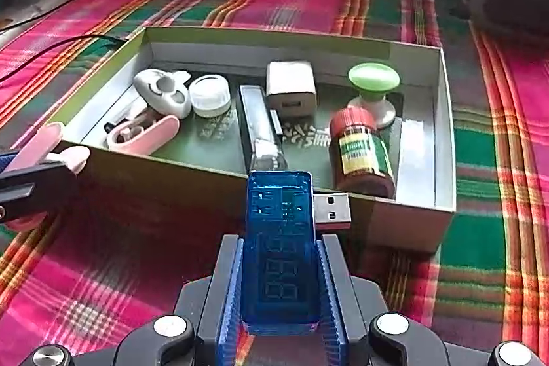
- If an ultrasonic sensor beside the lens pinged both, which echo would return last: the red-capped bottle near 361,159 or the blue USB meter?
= the red-capped bottle
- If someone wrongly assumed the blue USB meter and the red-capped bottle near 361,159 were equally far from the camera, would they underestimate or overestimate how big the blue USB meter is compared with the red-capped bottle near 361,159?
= overestimate
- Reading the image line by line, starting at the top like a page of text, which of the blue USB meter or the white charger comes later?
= the blue USB meter
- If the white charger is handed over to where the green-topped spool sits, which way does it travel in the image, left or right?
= right
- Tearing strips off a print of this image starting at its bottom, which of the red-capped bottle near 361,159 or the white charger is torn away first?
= the red-capped bottle
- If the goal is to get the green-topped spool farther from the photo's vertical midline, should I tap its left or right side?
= left
